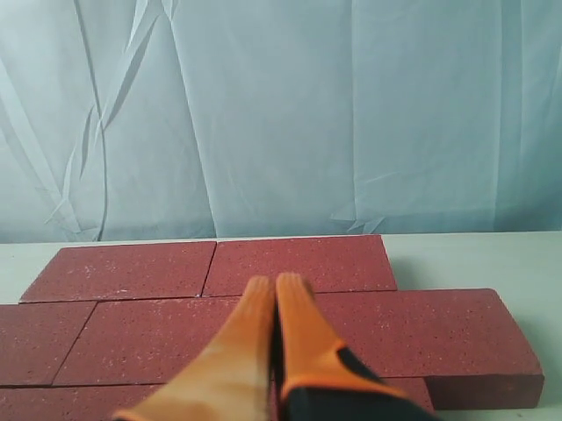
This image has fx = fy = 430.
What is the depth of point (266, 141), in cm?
67.2
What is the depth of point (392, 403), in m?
0.063
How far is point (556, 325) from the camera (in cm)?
51.2
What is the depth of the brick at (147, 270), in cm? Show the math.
Real size ≈ 23.6 cm
Endpoints: (38, 275), (207, 268)
Size in pixels = sqrt((207 - 38)^2 + (275 - 268)^2) = 169 px
Depth = focal length * real size / size in pixels = 430 * 23.6 / 169 = 60.0 cm
